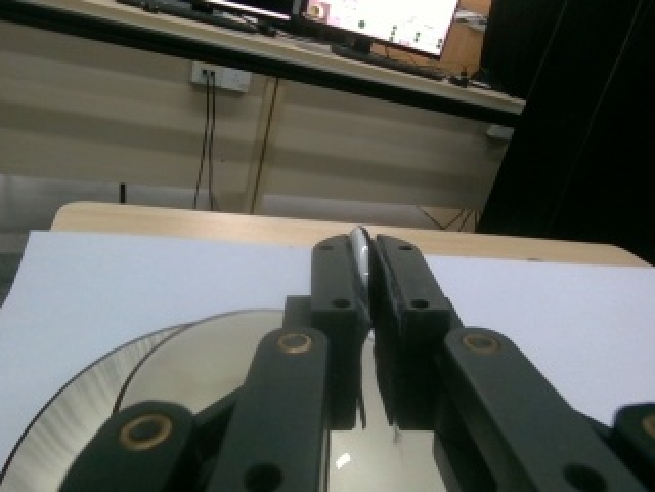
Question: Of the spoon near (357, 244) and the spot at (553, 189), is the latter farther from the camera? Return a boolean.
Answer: true

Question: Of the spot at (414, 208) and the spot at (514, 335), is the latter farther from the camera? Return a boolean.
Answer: false

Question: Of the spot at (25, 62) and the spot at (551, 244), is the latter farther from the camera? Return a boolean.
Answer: false

